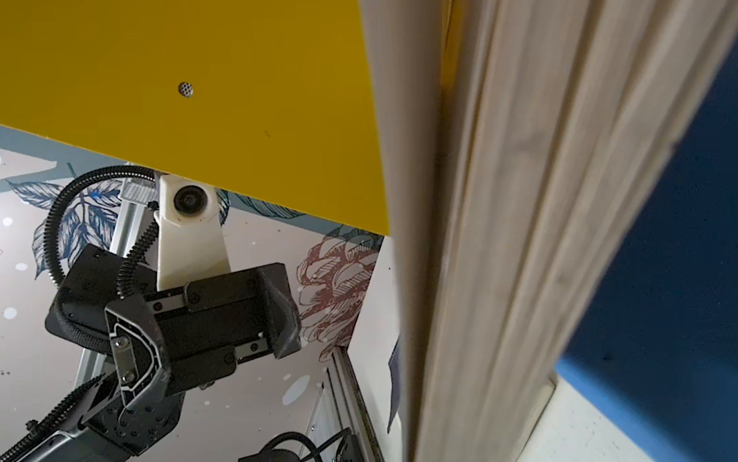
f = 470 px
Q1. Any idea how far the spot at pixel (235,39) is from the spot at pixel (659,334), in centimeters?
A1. approx. 20.0cm

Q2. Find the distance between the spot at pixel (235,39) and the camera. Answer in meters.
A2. approx. 0.217m

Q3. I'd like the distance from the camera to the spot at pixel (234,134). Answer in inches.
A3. approx. 8.9in

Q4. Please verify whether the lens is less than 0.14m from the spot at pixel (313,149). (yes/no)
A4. no

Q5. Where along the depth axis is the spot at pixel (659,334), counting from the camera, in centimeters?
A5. approx. 10.4cm

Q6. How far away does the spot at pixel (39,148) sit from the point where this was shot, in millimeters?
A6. approx. 710mm

